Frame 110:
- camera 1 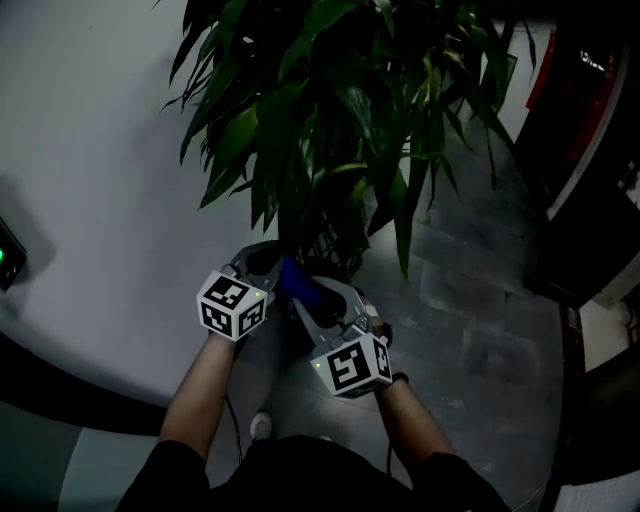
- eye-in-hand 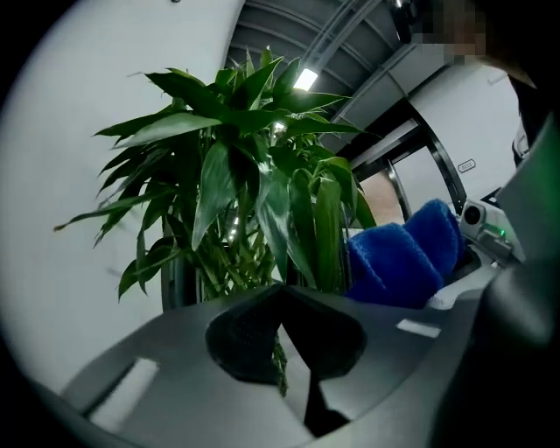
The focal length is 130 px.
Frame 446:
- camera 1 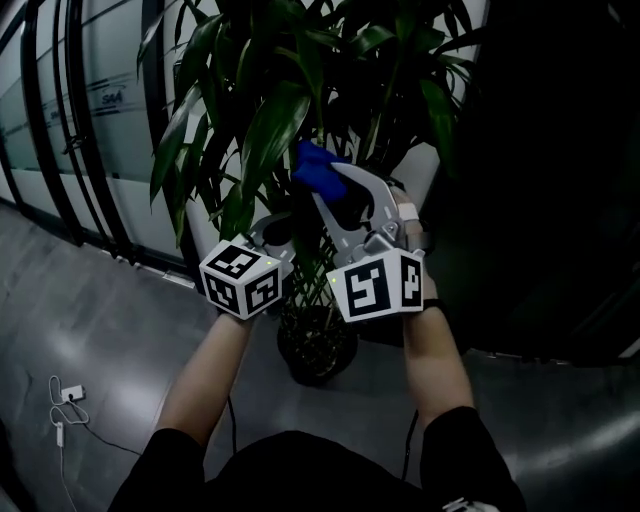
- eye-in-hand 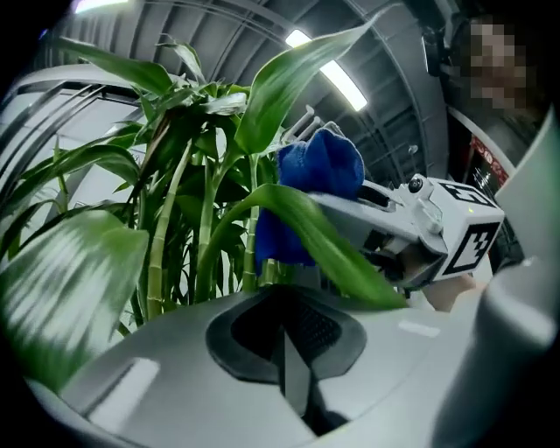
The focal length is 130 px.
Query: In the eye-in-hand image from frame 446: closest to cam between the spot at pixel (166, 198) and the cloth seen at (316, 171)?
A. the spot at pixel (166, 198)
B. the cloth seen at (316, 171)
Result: B
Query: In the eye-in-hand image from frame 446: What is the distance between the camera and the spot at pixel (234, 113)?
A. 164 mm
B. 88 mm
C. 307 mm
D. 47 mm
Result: A
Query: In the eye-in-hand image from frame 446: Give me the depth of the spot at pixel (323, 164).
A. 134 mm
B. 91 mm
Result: B
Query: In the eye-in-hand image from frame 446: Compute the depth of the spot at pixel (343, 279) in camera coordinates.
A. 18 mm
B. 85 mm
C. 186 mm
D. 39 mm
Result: B
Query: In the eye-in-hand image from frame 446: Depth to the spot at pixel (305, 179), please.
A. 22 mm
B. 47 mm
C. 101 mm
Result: C
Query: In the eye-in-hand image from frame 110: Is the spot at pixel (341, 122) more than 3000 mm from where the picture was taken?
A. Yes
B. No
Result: B
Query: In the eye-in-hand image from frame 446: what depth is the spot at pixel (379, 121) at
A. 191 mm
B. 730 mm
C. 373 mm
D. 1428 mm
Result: D
